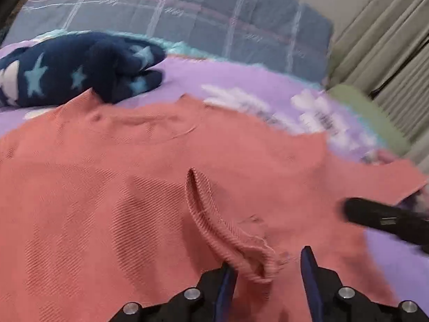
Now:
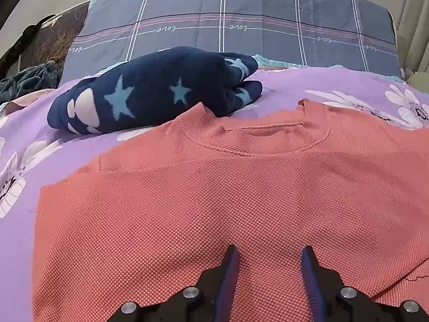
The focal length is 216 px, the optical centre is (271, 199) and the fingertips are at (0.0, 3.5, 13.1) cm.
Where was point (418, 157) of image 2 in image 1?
[297, 162]
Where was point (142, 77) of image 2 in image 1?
[55, 59]
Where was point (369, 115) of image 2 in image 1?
[249, 116]
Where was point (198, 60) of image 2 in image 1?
[99, 49]
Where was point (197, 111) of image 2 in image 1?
[84, 97]
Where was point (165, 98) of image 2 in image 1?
[66, 82]
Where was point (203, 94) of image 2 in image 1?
[95, 82]
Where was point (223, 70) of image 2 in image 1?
[120, 59]
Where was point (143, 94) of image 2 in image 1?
[52, 76]
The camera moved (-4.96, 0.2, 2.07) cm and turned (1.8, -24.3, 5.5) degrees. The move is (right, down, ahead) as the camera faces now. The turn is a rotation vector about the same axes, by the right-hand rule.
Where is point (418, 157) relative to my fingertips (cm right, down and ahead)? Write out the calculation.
In image 1: (297, 162)
Lens distortion: too large to triangulate
Depth: about 19.6 cm
Right of the camera: about 16.4 cm
Down from the camera: about -4.7 cm
From the fingertips = (right, down, depth) - fingertips = (16.4, -4.7, 19.6) - (0.0, 3.5, 13.1) = (16.4, -8.2, 6.5) cm
If I closed now, would that point be between the fingertips? no
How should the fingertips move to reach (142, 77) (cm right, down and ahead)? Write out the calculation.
In image 1: (55, 59)
Lens distortion: too large to triangulate
Depth: about 17.8 cm
Right of the camera: about -14.2 cm
Down from the camera: about -13.4 cm
From the fingertips = (right, down, depth) - fingertips = (-14.2, -13.4, 17.8) - (0.0, 3.5, 13.1) = (-14.2, -16.9, 4.7) cm
If I closed now, would that point be between the fingertips? no
